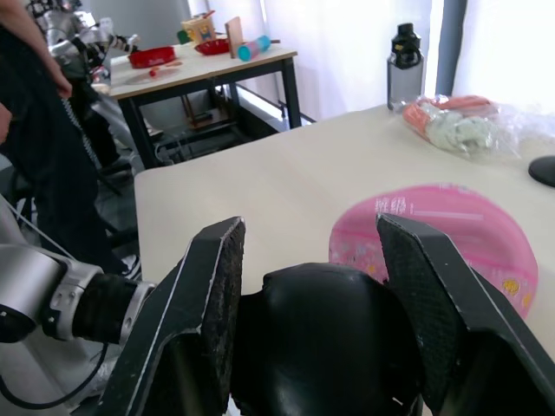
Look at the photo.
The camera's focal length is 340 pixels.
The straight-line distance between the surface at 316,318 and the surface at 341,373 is 1.2cm.
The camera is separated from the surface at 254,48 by 146.1cm.
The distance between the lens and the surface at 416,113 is 68.1cm.
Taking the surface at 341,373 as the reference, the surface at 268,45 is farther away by 148.5cm.
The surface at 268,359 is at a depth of 7.2cm.
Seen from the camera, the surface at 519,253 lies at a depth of 24.5cm.
